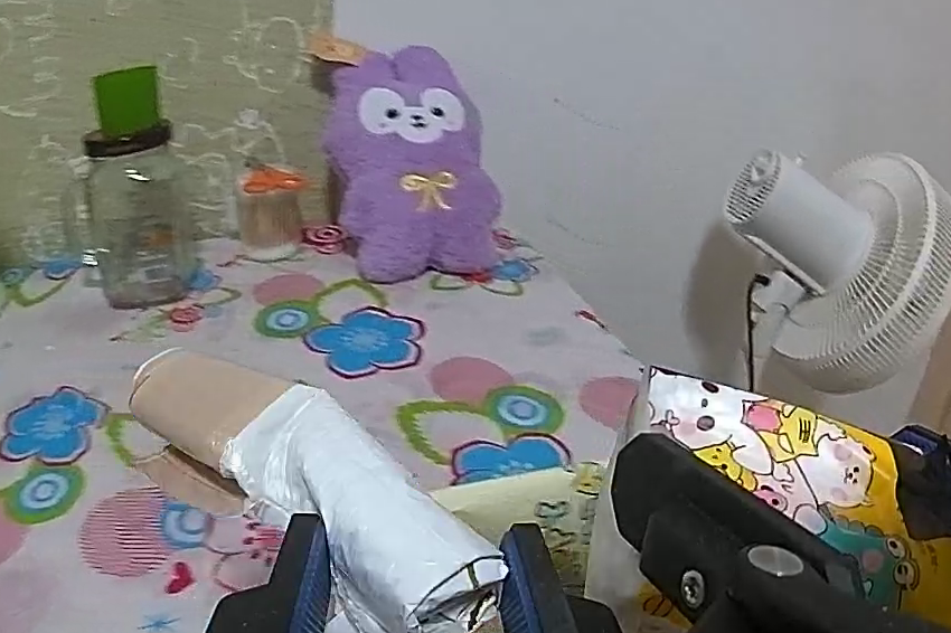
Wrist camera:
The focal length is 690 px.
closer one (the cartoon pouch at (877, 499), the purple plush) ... The cartoon pouch
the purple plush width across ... 11.6 centimeters
